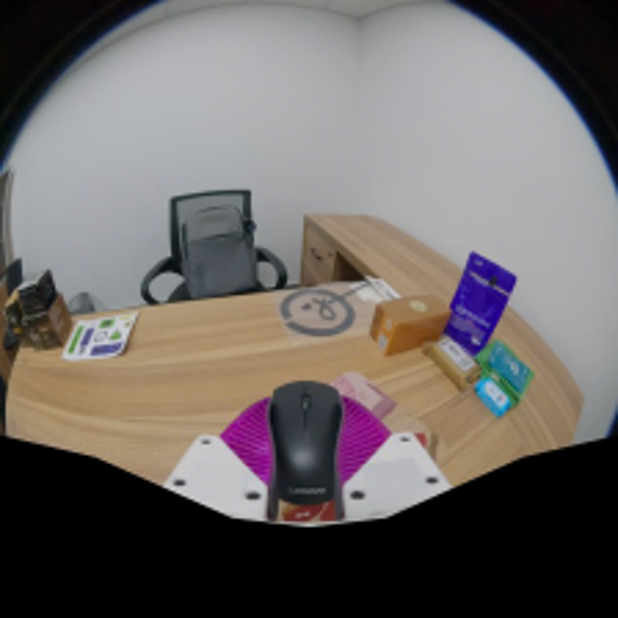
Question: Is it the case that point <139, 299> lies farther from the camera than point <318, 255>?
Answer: Yes

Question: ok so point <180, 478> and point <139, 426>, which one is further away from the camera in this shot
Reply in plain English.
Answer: Of the two, point <180, 478> and point <139, 426>, the farther is point <139, 426>.

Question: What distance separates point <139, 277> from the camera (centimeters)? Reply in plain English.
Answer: The depth of point <139, 277> is 139.2 centimeters.

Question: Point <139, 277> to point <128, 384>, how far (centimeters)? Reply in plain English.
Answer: distance from point <139, 277> to point <128, 384> is roughly 147.0 centimeters

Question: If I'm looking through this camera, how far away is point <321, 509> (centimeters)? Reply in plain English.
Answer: The camera is separated from point <321, 509> by 19.5 centimeters.

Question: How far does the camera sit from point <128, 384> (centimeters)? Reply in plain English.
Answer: The camera sees point <128, 384> at a depth of 29.3 centimeters.

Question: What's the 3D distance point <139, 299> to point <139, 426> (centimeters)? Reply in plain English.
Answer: As the crow flies, point <139, 299> to point <139, 426> is 161.6 centimeters.

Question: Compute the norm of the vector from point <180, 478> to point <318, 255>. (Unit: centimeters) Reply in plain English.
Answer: The direct distance between point <180, 478> and point <318, 255> works out to 111.3 centimeters.

